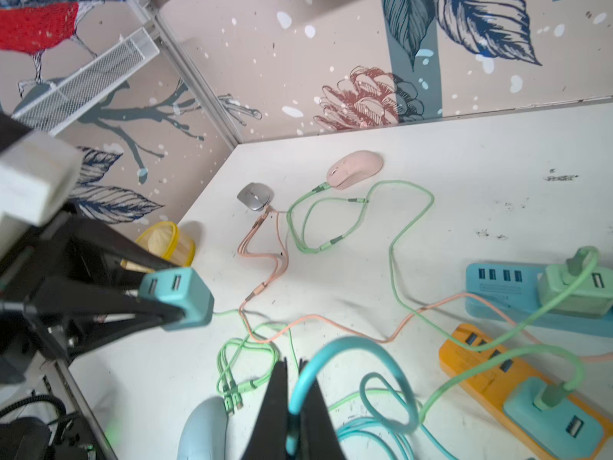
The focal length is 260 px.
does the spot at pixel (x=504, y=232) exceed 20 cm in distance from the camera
Yes
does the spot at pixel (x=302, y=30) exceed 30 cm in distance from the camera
Yes
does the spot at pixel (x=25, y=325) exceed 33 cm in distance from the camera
No
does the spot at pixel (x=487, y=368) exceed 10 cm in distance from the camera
Yes
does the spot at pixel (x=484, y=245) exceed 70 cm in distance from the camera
No
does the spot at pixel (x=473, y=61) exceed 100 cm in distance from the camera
No
